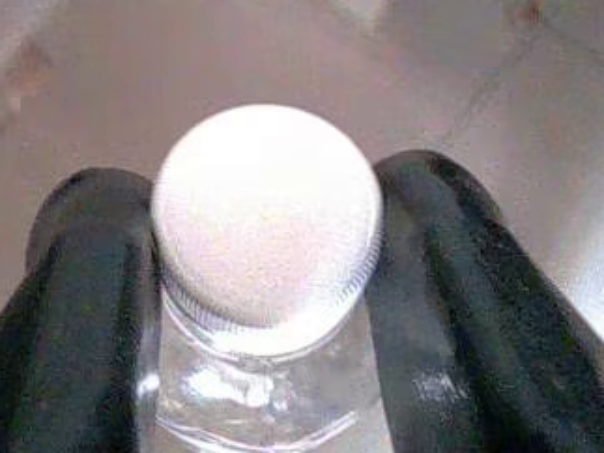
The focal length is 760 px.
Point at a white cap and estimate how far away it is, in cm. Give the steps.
Pixel: (268, 199)
Edges: (266, 105), (266, 354)
Apparent span = 354 - 105 = 249 px
Actual span ≈ 2.9 cm
Distance from the camera = focal length · actual span / apparent span = 760 · 2.9 / 249 = 8.9 cm
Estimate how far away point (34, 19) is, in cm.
70.5
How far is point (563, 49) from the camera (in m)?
0.637
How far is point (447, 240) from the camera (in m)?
0.075
